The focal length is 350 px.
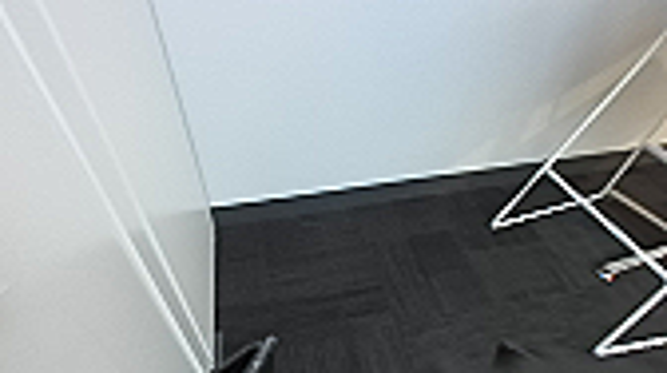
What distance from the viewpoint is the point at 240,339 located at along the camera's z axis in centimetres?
100.4

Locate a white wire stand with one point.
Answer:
(585,204)
